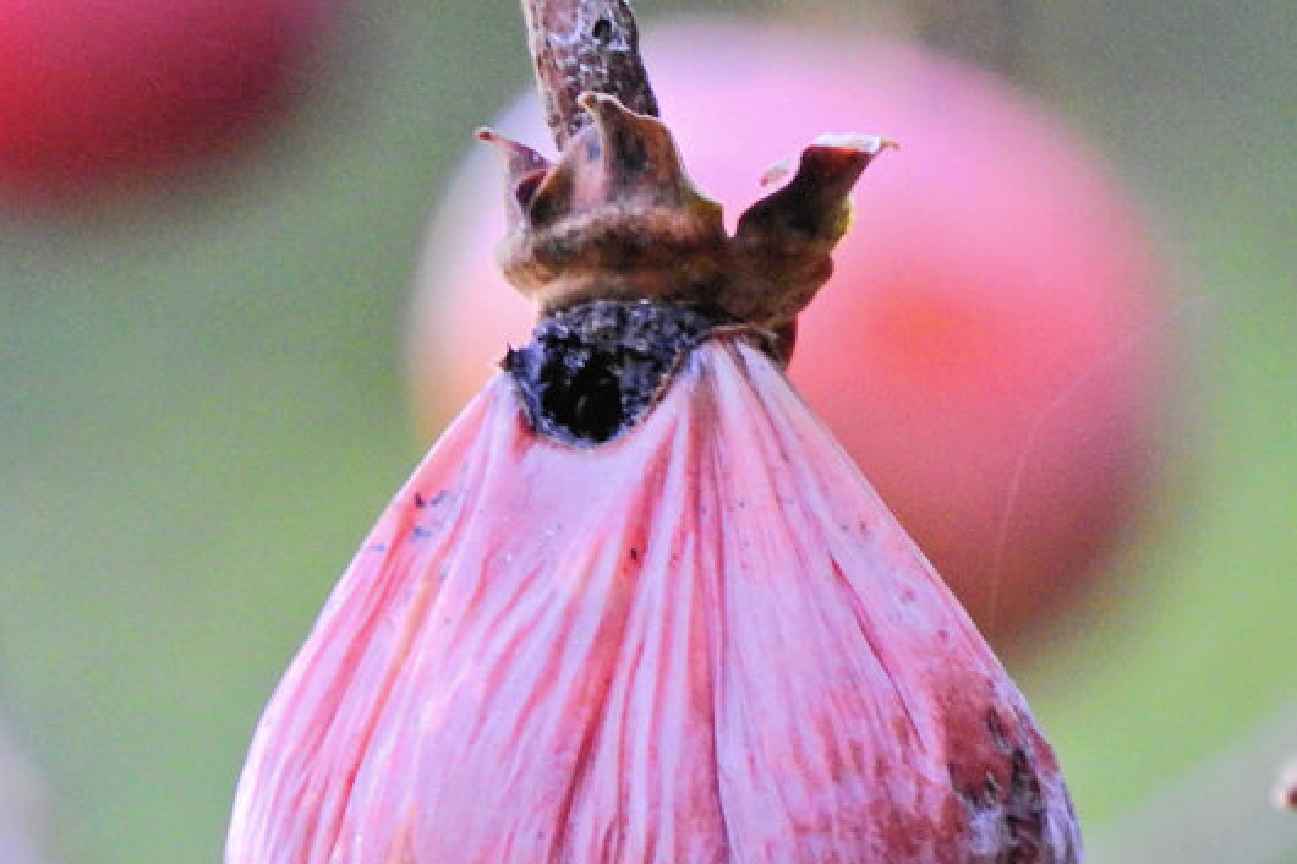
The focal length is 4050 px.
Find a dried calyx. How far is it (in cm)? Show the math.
Location: (654, 263)
Endpoints: (507, 358), (879, 152)
Apparent size = sqrt((879 - 507)^2 + (358 - 152)^2) = 425 px
True size: about 1.7 cm
Depth = focal length * true size / apparent size = 4050 * 1.7 / 425 = 16.2 cm
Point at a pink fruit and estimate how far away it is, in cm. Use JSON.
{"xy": [647, 755], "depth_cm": 14.9}
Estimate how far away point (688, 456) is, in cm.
15.5
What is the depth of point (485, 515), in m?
0.156
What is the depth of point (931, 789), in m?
0.150
